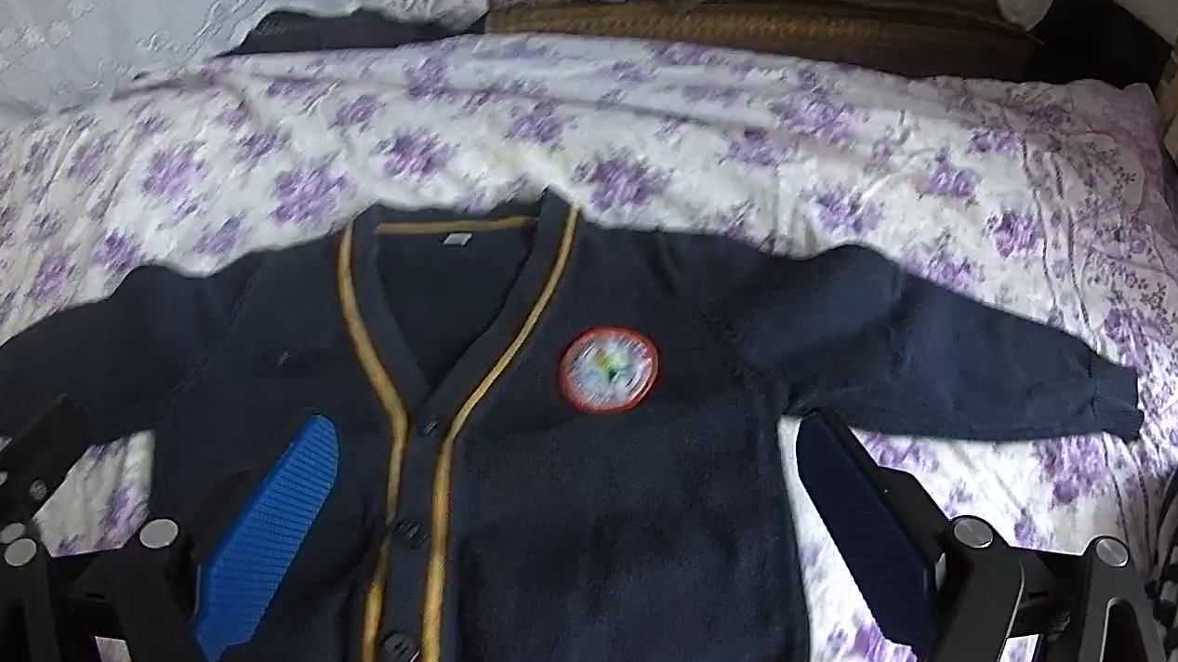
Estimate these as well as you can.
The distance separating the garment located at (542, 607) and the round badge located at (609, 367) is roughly 0.14 metres.
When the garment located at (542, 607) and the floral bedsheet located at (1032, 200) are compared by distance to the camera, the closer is the garment.
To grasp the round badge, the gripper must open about 0.05 metres.
